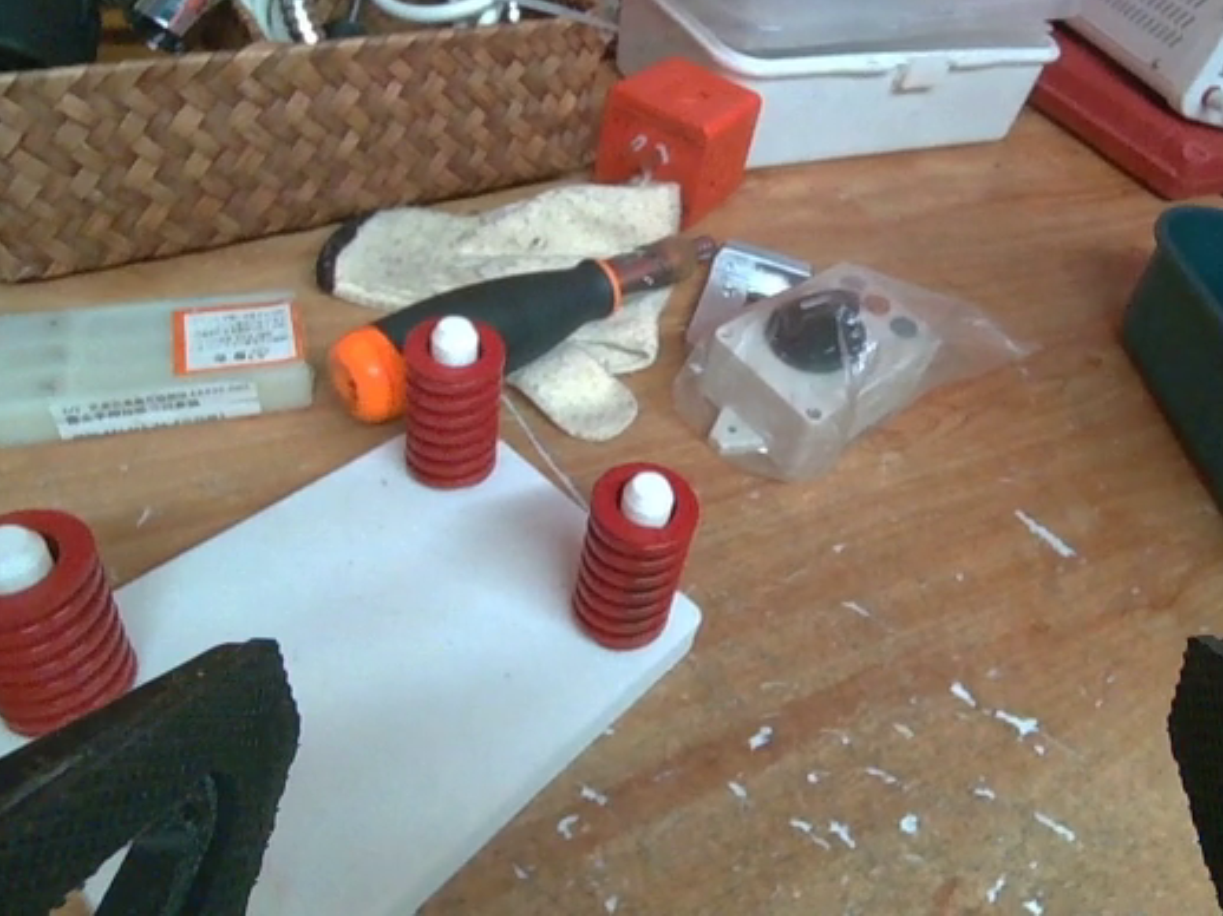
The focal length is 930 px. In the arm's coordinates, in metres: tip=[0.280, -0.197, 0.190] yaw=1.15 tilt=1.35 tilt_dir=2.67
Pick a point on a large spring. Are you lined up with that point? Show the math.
Large spring: pixel (454, 355)
Spot straight below the gripper: below the image
Offset right in the image ~ -0.063 m
Offset up in the image ~ 0.161 m
Image right, in the arm's axes = (cos(yaw), sin(yaw)) = (cos(1.15), sin(1.15)) = (0.408, 0.913)
Image up, in the arm's axes = (-sin(yaw), cos(yaw)) = (-0.913, 0.408)
Move = offset right * image right + offset up * image up = -0.063 * (0.408, 0.913) + 0.161 * (-0.913, 0.408) = (-0.173, 0.008) m
Goal = tip + move = (0.280, -0.197) + (-0.173, 0.008) = (0.107, -0.189) m
Distance to move = sqrt((-0.173)**2 + 0.008**2) = 0.173 m
Lined up (within 0.02 m)? 0.173 >= 0.02, so no
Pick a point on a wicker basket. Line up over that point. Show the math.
Wicker basket: pixel (145, 159)
Spot straight below the gripper: below the image
Offset right in the image ~ -0.199 m
Offset up in the image ~ 0.257 m
Image right, in the arm's axes = (cos(yaw), sin(yaw)) = (cos(1.15), sin(1.15)) = (0.408, 0.913)
Image up, in the arm's axes = (-sin(yaw), cos(yaw)) = (-0.913, 0.408)
Move = offset right * image right + offset up * image up = -0.199 * (0.408, 0.913) + 0.257 * (-0.913, 0.408) = (-0.316, -0.077) m
Goal = tip + move = (0.280, -0.197) + (-0.316, -0.077) = (-0.036, -0.274) m
Distance to move = sqrt((-0.316)**2 + (-0.077)**2) = 0.325 m
Lined up already (within 0.02 m)? 0.325 >= 0.02, so no
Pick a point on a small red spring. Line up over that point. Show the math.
Small red spring: pixel (631, 563)
Spot straight below the gripper: below the image
Offset right in the image ~ -0.003 m
Offset up in the image ~ 0.105 m
Image right, in the arm's axes = (cos(yaw), sin(yaw)) = (cos(1.15), sin(1.15)) = (0.408, 0.913)
Image up, in the arm's axes = (-sin(yaw), cos(yaw)) = (-0.913, 0.408)
Move = offset right * image right + offset up * image up = -0.003 * (0.408, 0.913) + 0.105 * (-0.913, 0.408) = (-0.097, 0.040) m
Goal = tip + move = (0.280, -0.197) + (-0.097, 0.040) = (0.183, -0.157) m
Distance to move = sqrt((-0.097)**2 + 0.040**2) = 0.105 m
Lined up already (within 0.02 m)? 0.105 >= 0.02, so no
